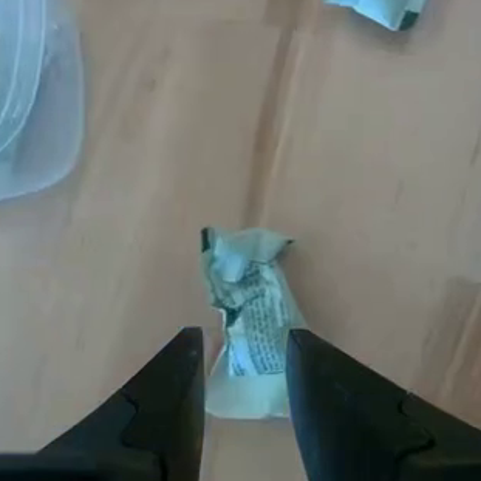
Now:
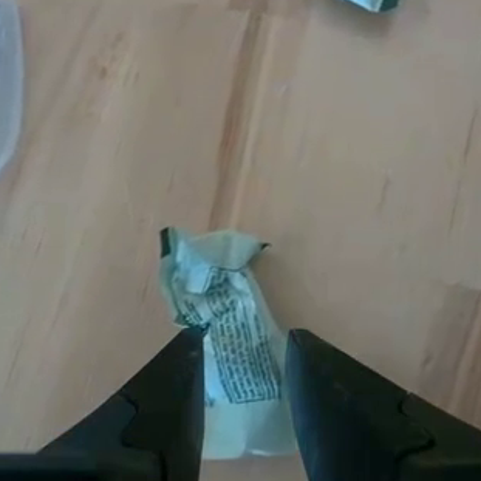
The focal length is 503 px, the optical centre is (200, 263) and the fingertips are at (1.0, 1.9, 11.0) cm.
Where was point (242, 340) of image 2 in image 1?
[268, 322]
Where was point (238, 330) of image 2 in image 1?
[266, 313]
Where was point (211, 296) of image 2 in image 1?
[243, 284]
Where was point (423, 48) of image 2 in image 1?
[438, 62]
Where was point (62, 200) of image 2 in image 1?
[119, 198]
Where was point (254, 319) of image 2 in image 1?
[279, 305]
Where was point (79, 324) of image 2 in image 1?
[133, 306]
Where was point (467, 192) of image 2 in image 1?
[473, 196]
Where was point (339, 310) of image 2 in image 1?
[353, 299]
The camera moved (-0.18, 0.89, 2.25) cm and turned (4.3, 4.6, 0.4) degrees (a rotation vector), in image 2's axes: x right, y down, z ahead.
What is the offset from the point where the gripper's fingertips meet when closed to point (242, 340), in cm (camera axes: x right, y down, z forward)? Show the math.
Match in image 1: (268, 322)
Lens distortion: small
Corrected for the turn = (268, 322) rotated by (-4.3, -4.6, -0.4) degrees = (228, 360)
Shift in y = 360 - 340 = 20 px
Pixels from centre = 360 - 263 = 97 px
Depth = (focal length · move down - pixels from centre · move ahead) / shift = (503 · 0.89 - 97 · 2.25) / 20 = (447.67 - 218.25) / 20 = 229.42 / 20 = 11.5 cm
Right of the camera = (x - centre x) · depth / focal length = (242 - 200) · 11.5 / 503 = 1.0 cm
Down from the camera = (y - centre y) · depth / focal length = (340 - 263) · 11.5 / 503 = 1.8 cm
Offset = (right, down, depth) - fingertips = (1.0, 1.8, 11.5) - (1.0, 1.9, 11.0) = (0.0, -0.1, 0.5) cm
Is that point where the fingertips would close? maybe
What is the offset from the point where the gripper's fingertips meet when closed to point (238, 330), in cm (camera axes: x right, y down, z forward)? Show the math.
Match in image 1: (266, 313)
Lens distortion: small
Corrected for the turn = (266, 313) rotated by (-4.3, -4.6, -0.4) degrees = (226, 351)
Shift in y = 351 - 330 = 21 px
Pixels from centre = 351 - 263 = 88 px
Depth = (focal length · move down - pixels from centre · move ahead) / shift = (503 · 0.89 - 88 · 2.25) / 21 = (447.67 - 198) / 21 = 249.67 / 21 = 11.9 cm
Right of the camera = (x - centre x) · depth / focal length = (238 - 200) · 11.9 / 503 = 0.9 cm
Down from the camera = (y - centre y) · depth / focal length = (330 - 263) · 11.9 / 503 = 1.6 cm
Offset = (right, down, depth) - fingertips = (0.9, 1.6, 11.9) - (1.0, 1.9, 11.0) = (-0.1, -0.3, 0.9) cm
Is that point where the fingertips would close? maybe
